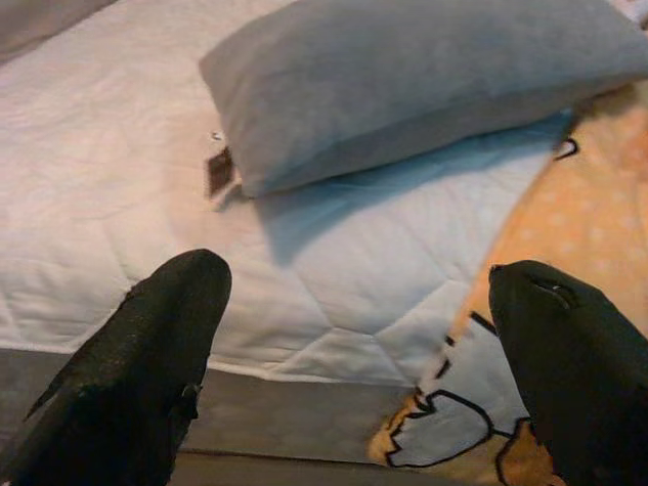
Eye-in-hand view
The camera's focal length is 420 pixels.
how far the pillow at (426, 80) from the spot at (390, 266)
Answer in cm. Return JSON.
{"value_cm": 15.8}
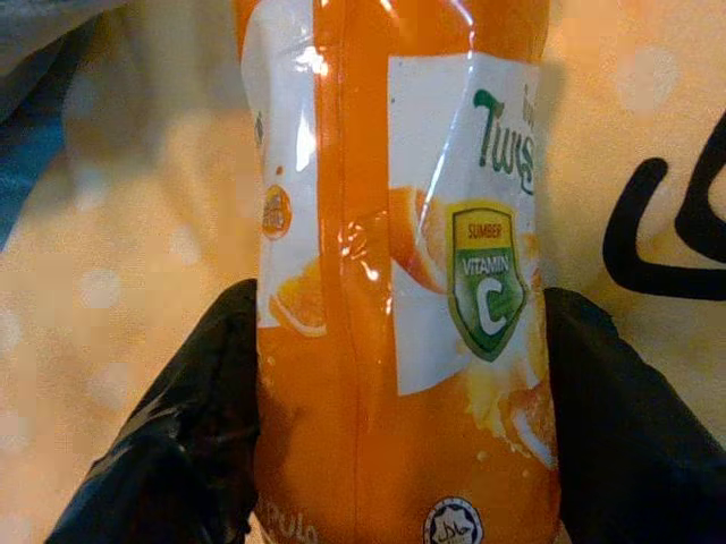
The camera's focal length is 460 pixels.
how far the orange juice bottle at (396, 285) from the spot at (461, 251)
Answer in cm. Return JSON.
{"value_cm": 1.1}
